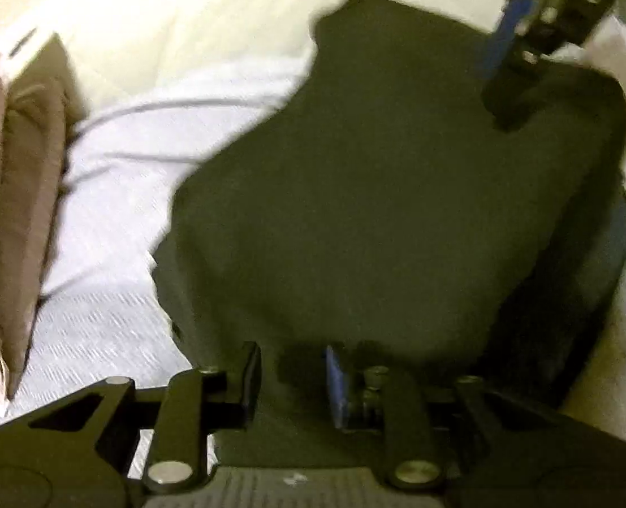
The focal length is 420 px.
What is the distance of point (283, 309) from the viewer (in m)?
0.180

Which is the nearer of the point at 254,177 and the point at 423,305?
the point at 423,305

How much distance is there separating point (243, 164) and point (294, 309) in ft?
0.356

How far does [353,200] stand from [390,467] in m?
0.153

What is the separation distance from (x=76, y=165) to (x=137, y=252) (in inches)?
5.89

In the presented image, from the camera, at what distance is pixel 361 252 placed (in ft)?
0.600

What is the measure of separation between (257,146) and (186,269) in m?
0.091

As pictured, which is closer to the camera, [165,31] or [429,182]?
[429,182]

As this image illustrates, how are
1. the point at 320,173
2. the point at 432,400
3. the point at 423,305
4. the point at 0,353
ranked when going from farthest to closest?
the point at 0,353 → the point at 320,173 → the point at 423,305 → the point at 432,400

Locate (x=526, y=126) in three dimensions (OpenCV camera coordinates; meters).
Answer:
(0.104, -0.061, 0.179)

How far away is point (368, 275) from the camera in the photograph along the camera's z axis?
6.86 inches

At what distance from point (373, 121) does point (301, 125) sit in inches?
1.85

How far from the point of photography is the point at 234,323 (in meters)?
0.181

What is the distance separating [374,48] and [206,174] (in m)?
0.136

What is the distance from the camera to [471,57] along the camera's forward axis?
21.8 centimetres

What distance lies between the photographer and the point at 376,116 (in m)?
0.223

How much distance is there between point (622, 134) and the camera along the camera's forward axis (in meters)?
0.169

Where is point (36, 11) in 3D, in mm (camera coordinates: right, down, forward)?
(-392, -352, 434)

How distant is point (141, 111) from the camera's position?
0.438m

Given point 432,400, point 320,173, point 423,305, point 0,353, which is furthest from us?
point 0,353

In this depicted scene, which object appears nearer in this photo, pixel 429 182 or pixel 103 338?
pixel 429 182

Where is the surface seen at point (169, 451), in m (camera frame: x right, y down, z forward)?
(-0.025, 0.035, 0.065)

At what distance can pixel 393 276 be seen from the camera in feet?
0.556
